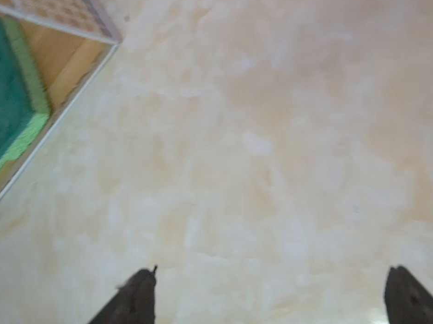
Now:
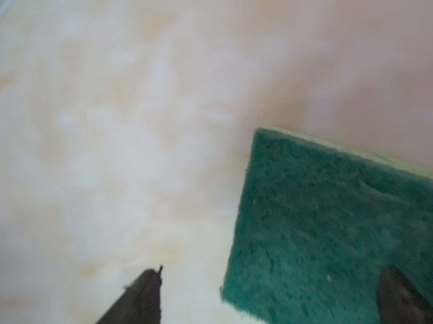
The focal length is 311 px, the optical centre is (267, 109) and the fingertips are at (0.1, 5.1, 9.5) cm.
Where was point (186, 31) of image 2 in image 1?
[127, 188]
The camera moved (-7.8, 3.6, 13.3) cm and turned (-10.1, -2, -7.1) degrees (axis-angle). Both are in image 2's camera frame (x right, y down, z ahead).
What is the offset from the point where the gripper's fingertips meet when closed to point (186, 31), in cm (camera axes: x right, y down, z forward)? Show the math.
Match in image 1: (127, 188)
Lens distortion: small, but non-square pixels can throw off triangulation
Estimated depth ≈ 15.0 cm
Right of the camera ≈ -4.0 cm
Down from the camera ≈ -3.5 cm
Offset = (right, down, depth) − fingertips = (-4.0, -3.5, 15.0) − (0.1, 5.1, 9.5) = (-4.1, -8.6, 5.5) cm
Between the fingers? no
